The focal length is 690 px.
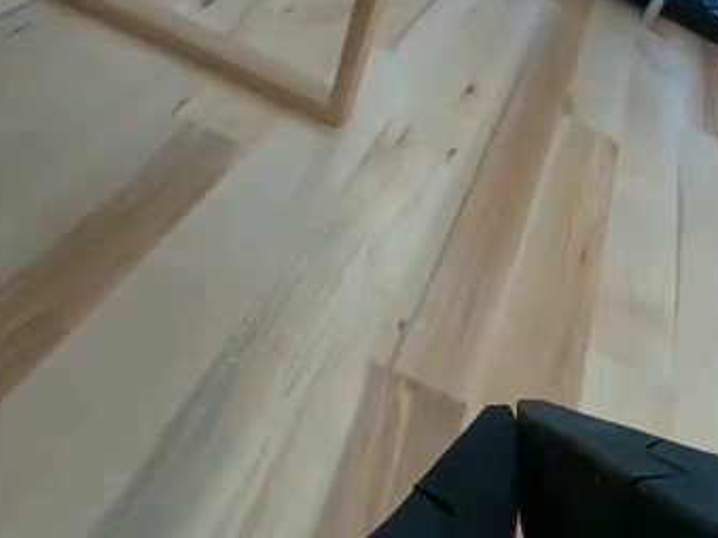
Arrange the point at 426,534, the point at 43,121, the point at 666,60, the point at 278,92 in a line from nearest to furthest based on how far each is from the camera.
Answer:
the point at 426,534 < the point at 43,121 < the point at 278,92 < the point at 666,60

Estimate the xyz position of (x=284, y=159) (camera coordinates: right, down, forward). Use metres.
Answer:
(-0.032, -0.049, 0.322)

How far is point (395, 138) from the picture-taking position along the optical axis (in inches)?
14.16

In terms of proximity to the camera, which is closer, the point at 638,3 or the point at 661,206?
the point at 661,206

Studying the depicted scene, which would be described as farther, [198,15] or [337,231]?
[198,15]

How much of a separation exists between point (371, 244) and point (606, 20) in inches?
16.22

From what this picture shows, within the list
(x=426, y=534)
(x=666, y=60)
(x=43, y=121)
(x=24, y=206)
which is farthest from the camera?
(x=666, y=60)

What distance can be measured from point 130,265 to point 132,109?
0.299 ft

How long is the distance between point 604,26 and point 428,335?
1.393 feet

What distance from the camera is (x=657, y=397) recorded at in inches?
11.24

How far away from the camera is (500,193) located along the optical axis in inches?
13.99

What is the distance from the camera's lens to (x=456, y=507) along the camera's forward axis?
6.7 cm

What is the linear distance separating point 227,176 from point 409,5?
0.24 meters

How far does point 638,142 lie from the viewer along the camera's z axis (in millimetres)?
445

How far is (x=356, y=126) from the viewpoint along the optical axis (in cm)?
35.8

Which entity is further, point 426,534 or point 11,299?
point 11,299

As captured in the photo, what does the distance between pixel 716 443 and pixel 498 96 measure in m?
0.25

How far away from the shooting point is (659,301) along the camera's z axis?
0.33 metres

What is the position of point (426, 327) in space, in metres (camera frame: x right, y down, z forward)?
(0.028, 0.024, 0.276)

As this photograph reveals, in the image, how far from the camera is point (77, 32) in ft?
1.12

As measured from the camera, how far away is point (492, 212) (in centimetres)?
34.1

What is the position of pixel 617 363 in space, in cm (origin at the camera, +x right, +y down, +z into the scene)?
(11.5, 4.2, 29.3)
